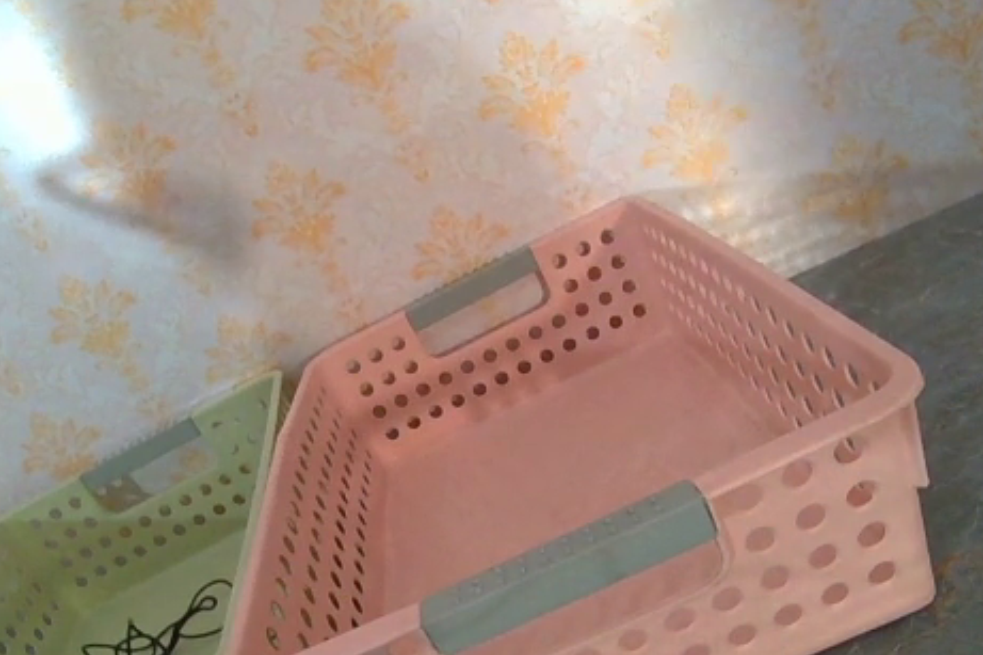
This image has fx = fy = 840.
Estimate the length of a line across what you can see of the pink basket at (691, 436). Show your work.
Actual size ≈ 20.7 cm
Edges: (234, 634), (896, 350)
Size in the image = √((896 - 234)² + (634 - 350)²) = 720 px
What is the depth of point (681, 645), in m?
0.243
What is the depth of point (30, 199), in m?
0.462
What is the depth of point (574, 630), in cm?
23.6
